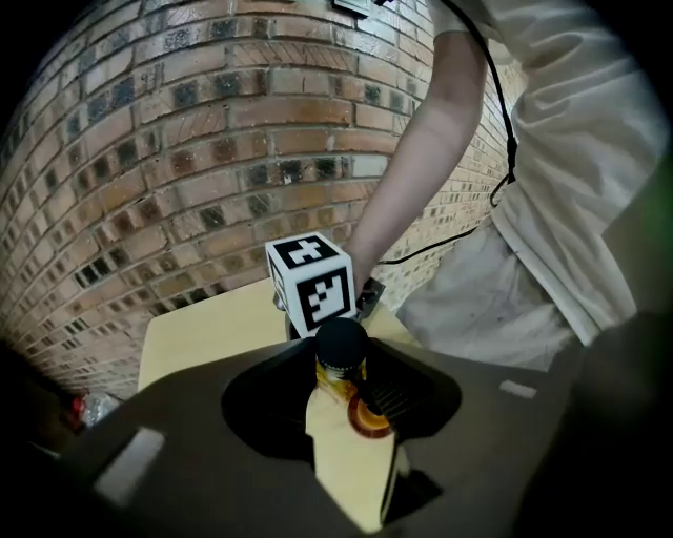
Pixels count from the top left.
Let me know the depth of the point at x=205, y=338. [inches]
10.5

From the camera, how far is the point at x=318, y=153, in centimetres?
29.8

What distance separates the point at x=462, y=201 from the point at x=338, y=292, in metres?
1.007

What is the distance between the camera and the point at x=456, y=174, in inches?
22.9

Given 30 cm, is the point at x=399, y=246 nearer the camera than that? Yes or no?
no

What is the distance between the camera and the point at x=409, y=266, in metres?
0.827

